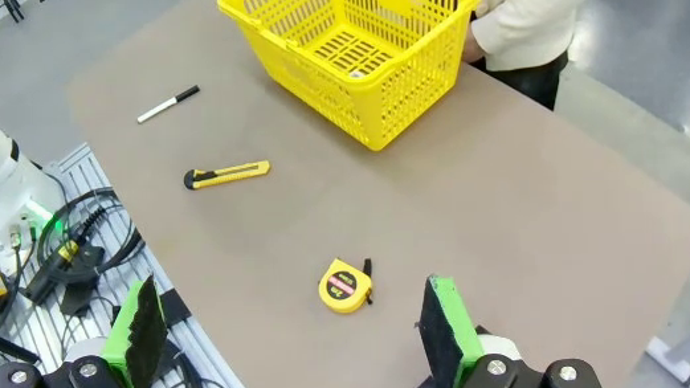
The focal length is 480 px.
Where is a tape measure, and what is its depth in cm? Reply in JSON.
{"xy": [343, 285], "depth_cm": 57.5}
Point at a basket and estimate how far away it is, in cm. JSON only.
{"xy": [419, 73], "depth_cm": 62.7}
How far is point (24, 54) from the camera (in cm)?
316.1
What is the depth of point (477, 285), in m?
0.548
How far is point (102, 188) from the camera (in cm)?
101.1
